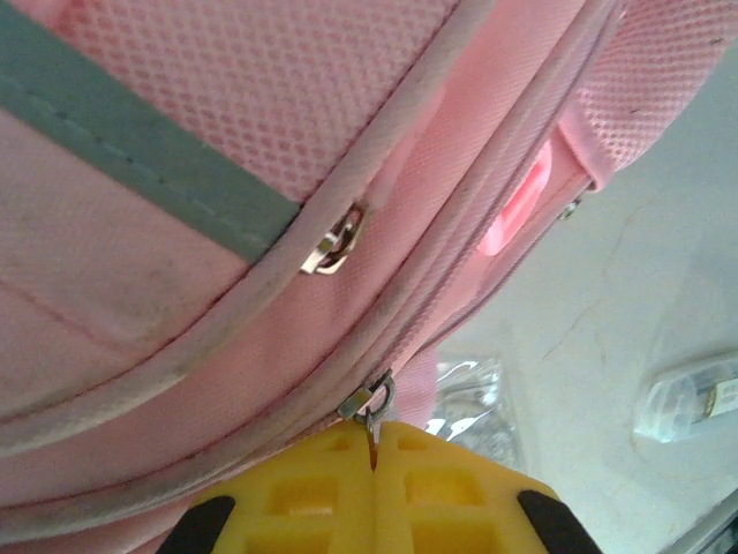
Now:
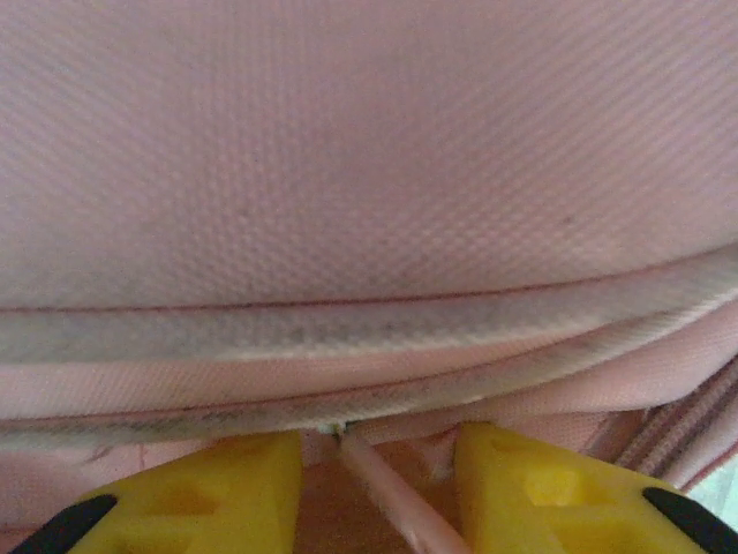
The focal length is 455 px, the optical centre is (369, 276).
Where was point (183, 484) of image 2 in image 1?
on the gripper
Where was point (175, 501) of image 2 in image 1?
on the gripper
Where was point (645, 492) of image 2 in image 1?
on the gripper
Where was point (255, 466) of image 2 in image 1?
on the gripper
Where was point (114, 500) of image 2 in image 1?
on the gripper
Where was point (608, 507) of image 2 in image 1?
on the gripper
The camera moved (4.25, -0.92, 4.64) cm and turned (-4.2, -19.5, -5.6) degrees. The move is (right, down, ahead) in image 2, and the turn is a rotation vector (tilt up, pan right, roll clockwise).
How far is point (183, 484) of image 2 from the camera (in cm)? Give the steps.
Same point in image 1: it moves with the camera, so can't triangulate
Depth ≈ 7.0 cm
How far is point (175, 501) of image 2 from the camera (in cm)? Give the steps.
Same point in image 1: it moves with the camera, so can't triangulate
Depth ≈ 6.7 cm
